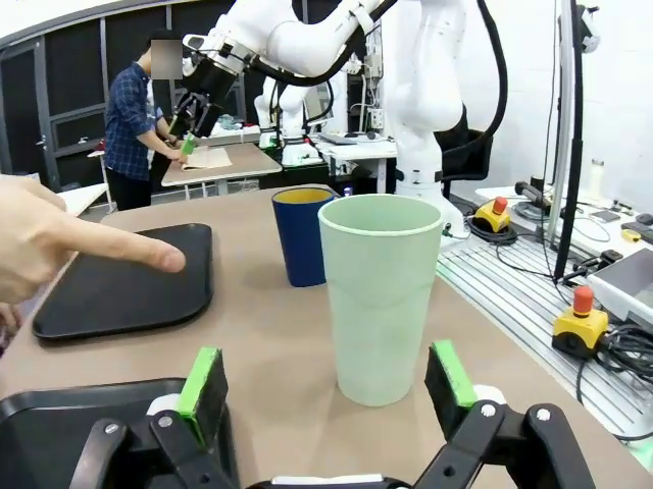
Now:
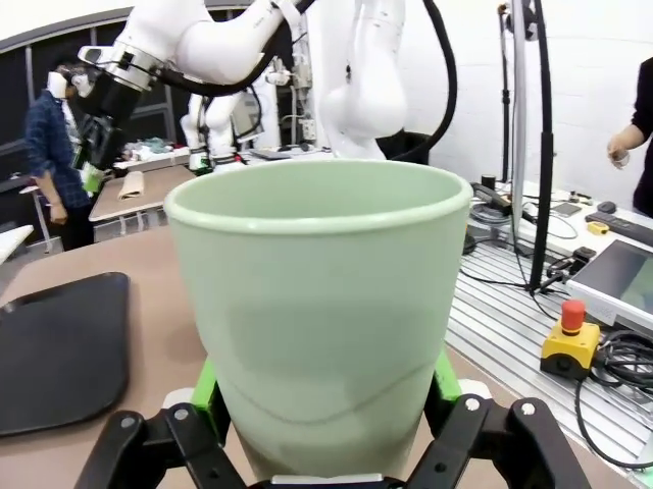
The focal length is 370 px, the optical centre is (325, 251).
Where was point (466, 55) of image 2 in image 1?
[532, 60]
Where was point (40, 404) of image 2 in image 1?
[133, 312]
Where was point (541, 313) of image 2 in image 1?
[561, 300]
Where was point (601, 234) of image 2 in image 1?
[632, 241]
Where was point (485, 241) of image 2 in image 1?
[525, 235]
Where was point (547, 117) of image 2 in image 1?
[578, 126]
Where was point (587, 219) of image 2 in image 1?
[622, 227]
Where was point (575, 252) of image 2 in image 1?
[604, 253]
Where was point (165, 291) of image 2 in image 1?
[243, 241]
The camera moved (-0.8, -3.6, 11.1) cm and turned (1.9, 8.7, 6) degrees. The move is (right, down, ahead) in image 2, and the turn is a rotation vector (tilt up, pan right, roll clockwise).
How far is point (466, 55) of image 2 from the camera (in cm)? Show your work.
Same point in image 1: (532, 60)
Lens distortion: too large to triangulate
Estimated depth ≈ 257.5 cm
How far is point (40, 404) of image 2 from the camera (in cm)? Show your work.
Same point in image 1: (133, 312)
Lens distortion: too large to triangulate
Estimated depth ≈ 27.3 cm
